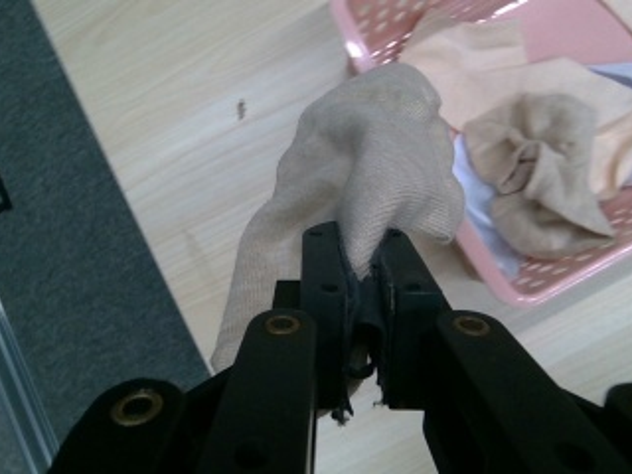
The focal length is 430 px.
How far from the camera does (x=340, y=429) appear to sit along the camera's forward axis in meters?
0.32

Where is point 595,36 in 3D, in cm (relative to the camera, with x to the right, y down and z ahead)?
(20.7, -14.9, 31.6)

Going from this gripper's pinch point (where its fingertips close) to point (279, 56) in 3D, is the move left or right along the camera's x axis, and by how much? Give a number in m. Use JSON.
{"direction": "left", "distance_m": 0.037}

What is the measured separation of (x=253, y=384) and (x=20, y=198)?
118.3 centimetres

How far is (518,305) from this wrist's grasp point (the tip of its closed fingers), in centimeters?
15.5

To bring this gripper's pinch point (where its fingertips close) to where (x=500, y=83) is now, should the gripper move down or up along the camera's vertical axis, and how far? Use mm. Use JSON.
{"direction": "up", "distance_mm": 118}

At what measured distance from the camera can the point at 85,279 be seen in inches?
38.83

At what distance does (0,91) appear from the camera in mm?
1023

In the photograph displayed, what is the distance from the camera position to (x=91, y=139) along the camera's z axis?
1.00 metres

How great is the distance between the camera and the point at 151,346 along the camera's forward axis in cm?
96.9

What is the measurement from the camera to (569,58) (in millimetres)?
317

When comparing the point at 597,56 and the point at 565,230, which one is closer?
the point at 565,230

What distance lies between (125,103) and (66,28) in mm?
82

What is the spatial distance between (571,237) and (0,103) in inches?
48.59

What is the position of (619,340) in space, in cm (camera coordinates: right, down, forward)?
(21.9, 7.5, 30.8)

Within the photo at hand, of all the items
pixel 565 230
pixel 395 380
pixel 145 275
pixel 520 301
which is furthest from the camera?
pixel 145 275

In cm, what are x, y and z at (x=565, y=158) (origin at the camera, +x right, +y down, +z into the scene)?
(15.0, -4.7, 25.7)

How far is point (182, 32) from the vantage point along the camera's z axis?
33.7 cm

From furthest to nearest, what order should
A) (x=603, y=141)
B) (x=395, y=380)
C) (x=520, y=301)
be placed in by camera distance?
(x=603, y=141)
(x=520, y=301)
(x=395, y=380)

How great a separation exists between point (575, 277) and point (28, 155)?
1.16 meters

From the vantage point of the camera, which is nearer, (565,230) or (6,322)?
(565,230)

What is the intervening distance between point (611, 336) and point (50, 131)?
1143 mm

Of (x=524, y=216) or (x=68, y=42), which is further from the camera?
(x=68, y=42)

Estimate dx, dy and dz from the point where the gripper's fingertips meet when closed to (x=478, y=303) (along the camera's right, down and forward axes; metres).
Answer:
(0.110, 0.041, 0.200)

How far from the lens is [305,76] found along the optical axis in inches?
12.98

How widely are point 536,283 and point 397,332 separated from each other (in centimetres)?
20.4

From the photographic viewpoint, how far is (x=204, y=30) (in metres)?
0.34
